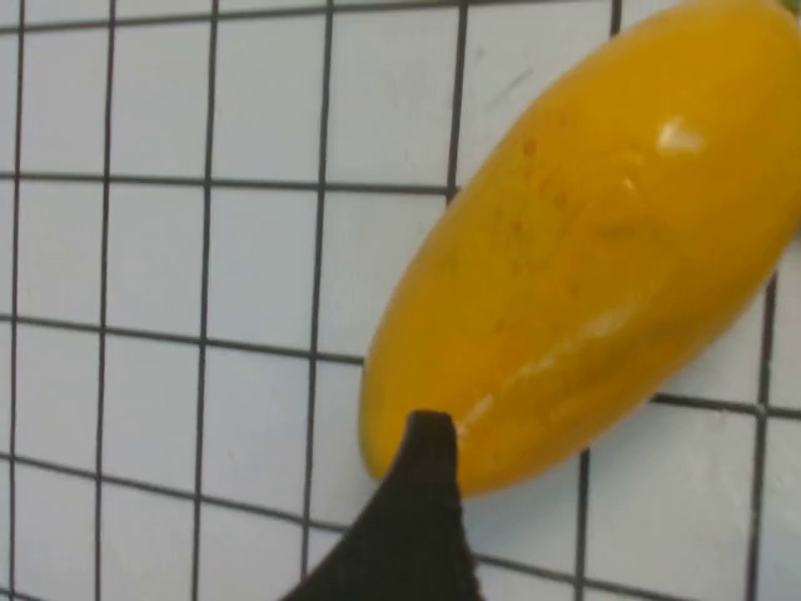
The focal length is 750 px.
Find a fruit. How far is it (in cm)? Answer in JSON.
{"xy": [630, 215], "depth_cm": 13.5}
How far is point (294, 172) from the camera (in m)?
0.218
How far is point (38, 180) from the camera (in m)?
0.254
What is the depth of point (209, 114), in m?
0.227
